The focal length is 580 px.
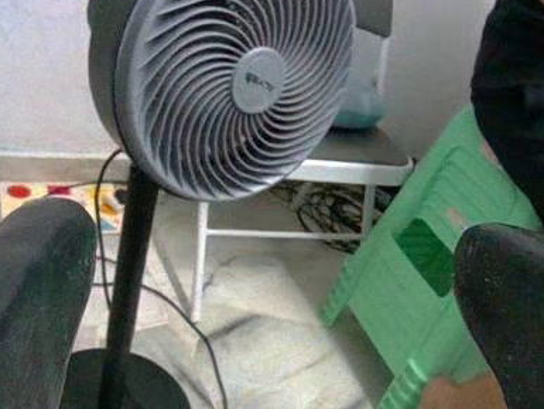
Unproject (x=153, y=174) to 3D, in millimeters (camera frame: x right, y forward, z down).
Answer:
(-106, 507, -26)

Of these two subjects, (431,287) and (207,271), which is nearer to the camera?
(431,287)

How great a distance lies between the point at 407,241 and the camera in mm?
1095

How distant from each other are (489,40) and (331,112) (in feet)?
1.443

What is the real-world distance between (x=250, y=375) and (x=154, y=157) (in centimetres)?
69.7

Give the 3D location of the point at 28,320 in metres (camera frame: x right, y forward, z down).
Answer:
(-0.029, 0.067, 0.014)

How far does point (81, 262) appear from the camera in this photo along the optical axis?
0.297ft

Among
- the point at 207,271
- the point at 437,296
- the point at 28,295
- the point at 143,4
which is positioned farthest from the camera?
the point at 207,271

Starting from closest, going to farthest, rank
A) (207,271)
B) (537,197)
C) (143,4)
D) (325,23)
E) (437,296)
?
(143,4), (325,23), (537,197), (437,296), (207,271)

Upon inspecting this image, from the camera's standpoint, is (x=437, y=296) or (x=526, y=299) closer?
(x=526, y=299)

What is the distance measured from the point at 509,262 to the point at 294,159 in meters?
0.511

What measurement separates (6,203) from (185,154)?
35.27 inches

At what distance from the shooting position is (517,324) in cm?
8.6

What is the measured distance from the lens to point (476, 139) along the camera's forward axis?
3.181 ft

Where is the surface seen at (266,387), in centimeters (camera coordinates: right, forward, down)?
(-1.2, 107.5, 34.1)

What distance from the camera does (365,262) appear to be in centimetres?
115.4

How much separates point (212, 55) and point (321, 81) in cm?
13.6

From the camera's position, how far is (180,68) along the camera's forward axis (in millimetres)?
469

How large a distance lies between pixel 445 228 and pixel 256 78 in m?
0.612

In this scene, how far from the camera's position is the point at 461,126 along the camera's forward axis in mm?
1000

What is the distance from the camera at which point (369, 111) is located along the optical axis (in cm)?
115.2

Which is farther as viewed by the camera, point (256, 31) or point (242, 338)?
point (242, 338)

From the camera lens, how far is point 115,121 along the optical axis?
0.474 meters
